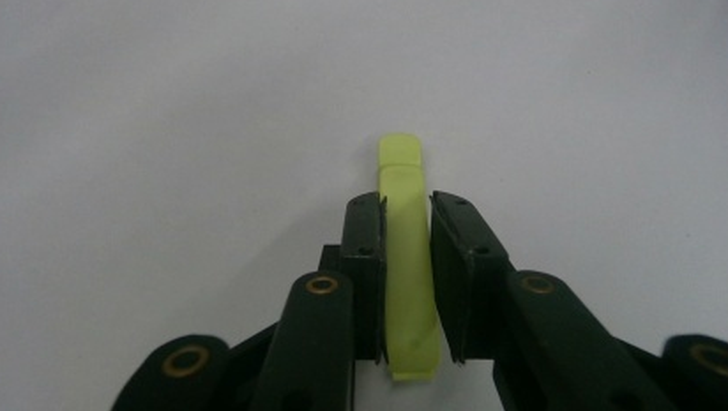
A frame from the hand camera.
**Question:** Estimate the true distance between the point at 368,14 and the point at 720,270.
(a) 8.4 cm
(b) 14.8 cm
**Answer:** (b) 14.8 cm

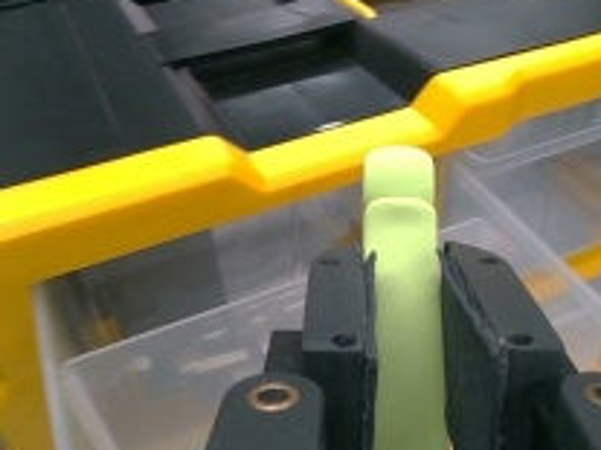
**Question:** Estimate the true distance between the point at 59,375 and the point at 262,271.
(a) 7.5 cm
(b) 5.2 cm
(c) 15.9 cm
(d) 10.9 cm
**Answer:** (a) 7.5 cm

